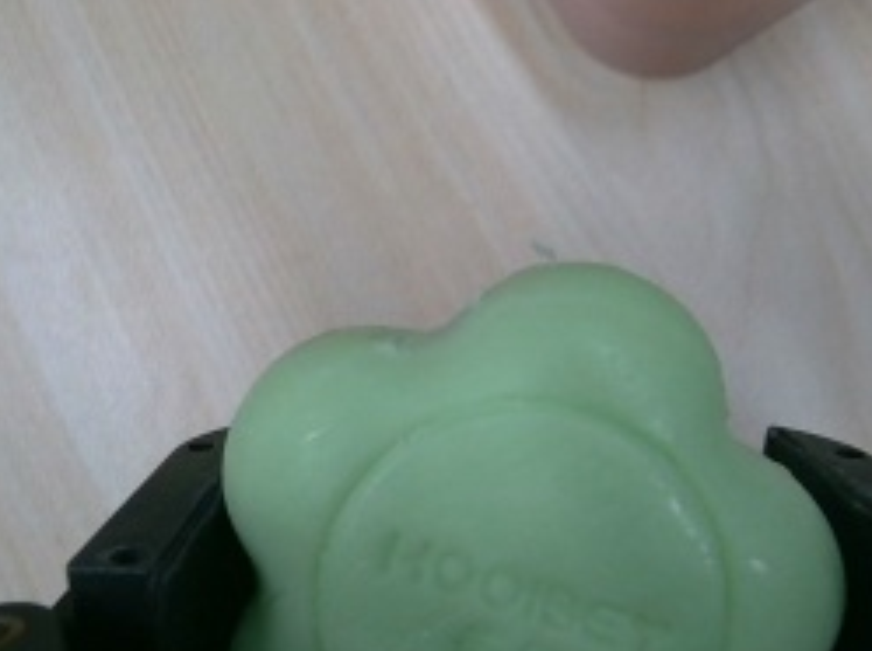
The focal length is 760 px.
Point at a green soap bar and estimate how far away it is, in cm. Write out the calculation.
Location: (548, 600)
Opposite edges: (250, 551), (835, 551)
Size in the image = 835 - 250 = 585 px
Real size: about 5.5 cm
Depth = focal length * real size / size in the image = 760 * 5.5 / 585 = 7.1 cm
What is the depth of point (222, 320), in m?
0.151
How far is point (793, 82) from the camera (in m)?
0.150
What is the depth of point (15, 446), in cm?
15.0
